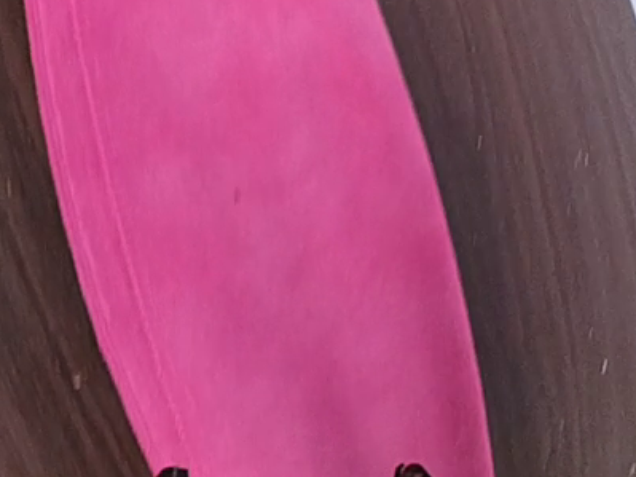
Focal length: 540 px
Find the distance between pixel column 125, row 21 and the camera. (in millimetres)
182 millimetres
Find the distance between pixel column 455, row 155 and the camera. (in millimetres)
260 millimetres
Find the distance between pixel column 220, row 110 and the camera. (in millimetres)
201 millimetres
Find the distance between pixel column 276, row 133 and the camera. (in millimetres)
212 millimetres
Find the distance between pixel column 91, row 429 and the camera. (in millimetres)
177 millimetres
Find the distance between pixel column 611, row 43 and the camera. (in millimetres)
343 millimetres
